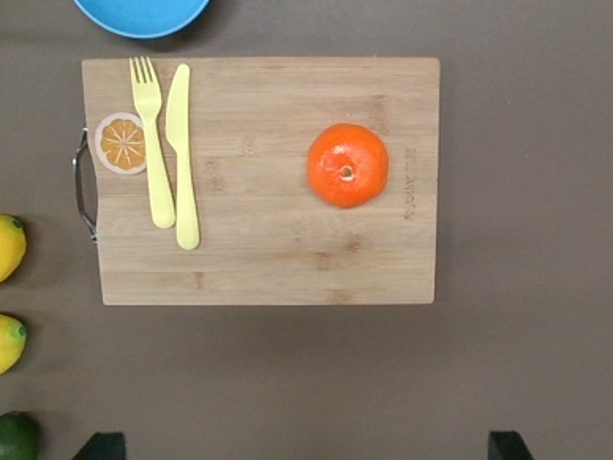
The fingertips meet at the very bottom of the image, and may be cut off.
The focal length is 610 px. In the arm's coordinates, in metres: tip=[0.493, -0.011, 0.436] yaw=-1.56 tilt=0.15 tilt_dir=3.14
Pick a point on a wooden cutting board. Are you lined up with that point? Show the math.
Wooden cutting board: at (277, 247)
Spot straight below the gripper: (336, 184)
Gap right in the picture: about -0.060 m
Gap up in the picture: about -0.070 m
Picture right, in the arm's axes = (cos(yaw), sin(yaw)) = (cos(-1.56), sin(-1.56)) = (0.011, -1.000)
Picture up, in the arm's axes = (-sin(yaw), cos(yaw)) = (1.000, 0.011)
Move = gap right * picture right + gap up * picture up = -0.060 * (0.011, -1.000) + (-0.070) * (1.000, 0.011) = (-0.071, 0.059) m
Target = tip + move = (0.493, -0.011) + (-0.071, 0.059) = (0.422, 0.048) m
Length of the move = sqrt((-0.071)^2 + 0.059^2) = 0.092 m
Lined up (within 0.02 m)? 0.092 >= 0.02, so no
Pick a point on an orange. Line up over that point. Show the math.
Orange: at (348, 155)
Spot straight below the gripper: (336, 184)
Gap right in the picture: about 0.011 m
Gap up in the picture: about 0.025 m
Picture right, in the arm's axes = (cos(yaw), sin(yaw)) = (cos(-1.56), sin(-1.56)) = (0.011, -1.000)
Picture up, in the arm's axes = (-sin(yaw), cos(yaw)) = (1.000, 0.011)
Move = gap right * picture right + gap up * picture up = 0.011 * (0.011, -1.000) + 0.025 * (1.000, 0.011) = (0.025, -0.011) m
Target = tip + move = (0.493, -0.011) + (0.025, -0.011) = (0.518, -0.022) m
Length of the move = sqrt(0.025^2 + (-0.011)^2) = 0.027 m
Lined up already (within 0.02 m)? 0.027 >= 0.02, so no
